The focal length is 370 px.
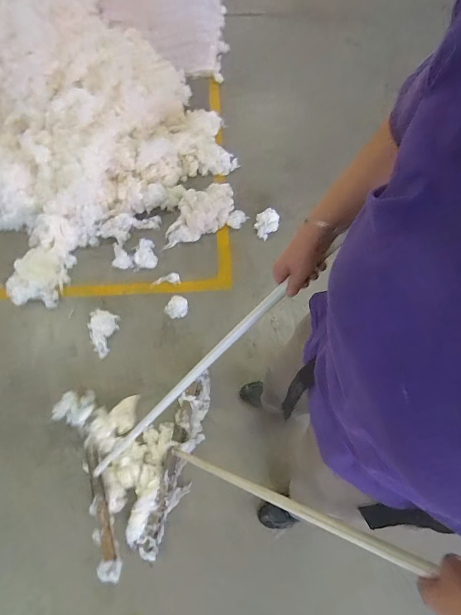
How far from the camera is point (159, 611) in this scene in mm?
1056

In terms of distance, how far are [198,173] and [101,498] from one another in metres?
1.351

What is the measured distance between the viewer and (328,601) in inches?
43.25

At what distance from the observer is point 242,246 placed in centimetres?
155.9

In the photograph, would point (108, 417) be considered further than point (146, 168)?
No

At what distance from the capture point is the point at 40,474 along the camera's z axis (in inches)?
49.24

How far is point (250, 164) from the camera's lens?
178.7 centimetres

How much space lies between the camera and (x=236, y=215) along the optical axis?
1.611m

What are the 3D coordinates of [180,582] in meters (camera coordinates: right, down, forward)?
(-0.154, 0.845, 1.097)

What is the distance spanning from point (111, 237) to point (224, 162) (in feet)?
2.043

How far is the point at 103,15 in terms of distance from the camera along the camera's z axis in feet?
5.624

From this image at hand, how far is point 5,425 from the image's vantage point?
1278 millimetres

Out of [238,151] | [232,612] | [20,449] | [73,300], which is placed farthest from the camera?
[238,151]

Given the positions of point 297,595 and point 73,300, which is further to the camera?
point 73,300

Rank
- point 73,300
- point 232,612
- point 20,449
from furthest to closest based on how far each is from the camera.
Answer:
point 73,300 → point 20,449 → point 232,612

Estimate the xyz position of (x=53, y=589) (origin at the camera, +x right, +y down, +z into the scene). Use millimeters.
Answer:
(-541, 859, 1093)

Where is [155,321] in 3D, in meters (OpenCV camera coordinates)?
(-0.292, 0.055, 1.431)

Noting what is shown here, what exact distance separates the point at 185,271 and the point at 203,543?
1006mm

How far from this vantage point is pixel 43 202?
149.7 cm

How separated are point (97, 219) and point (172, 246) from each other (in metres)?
0.317

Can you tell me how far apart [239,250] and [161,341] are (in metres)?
0.497

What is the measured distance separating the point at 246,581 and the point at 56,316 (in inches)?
45.13

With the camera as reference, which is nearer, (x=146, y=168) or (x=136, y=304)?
(x=136, y=304)
